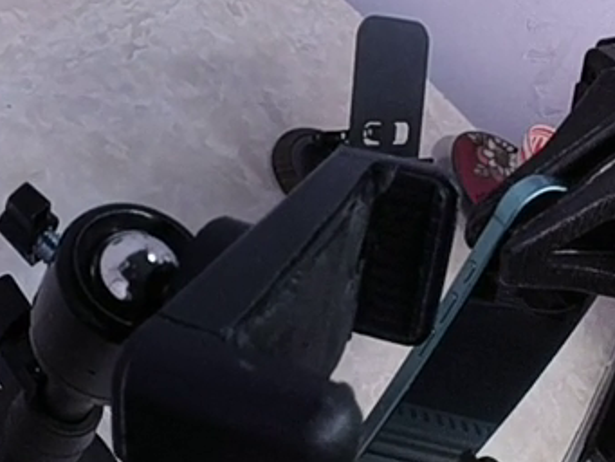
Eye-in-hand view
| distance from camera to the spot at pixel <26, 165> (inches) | 13.7 |
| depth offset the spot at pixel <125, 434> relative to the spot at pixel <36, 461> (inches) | -3.3 |
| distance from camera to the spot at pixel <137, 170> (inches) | 15.3 |
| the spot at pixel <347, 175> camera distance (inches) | 4.0 |
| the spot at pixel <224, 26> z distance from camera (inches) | 21.1 |
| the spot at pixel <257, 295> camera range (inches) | 2.8 |
